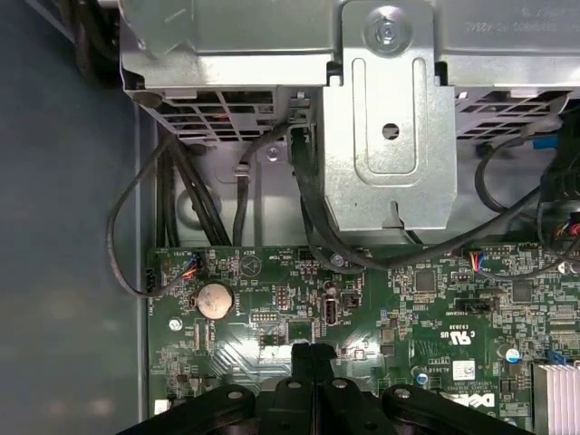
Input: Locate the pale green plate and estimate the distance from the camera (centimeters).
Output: No pale green plate in view, so I can't say.
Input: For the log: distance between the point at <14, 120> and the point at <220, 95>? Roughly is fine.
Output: About 7 centimeters
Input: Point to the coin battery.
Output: <215, 297>
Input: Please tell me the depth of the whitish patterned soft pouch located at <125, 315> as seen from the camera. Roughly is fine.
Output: I'd need a view that shows the whitish patterned soft pouch, and this one doesn't.
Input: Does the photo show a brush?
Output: No
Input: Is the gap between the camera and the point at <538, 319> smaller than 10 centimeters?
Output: No
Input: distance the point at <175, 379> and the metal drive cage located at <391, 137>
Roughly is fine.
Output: About 18 centimeters
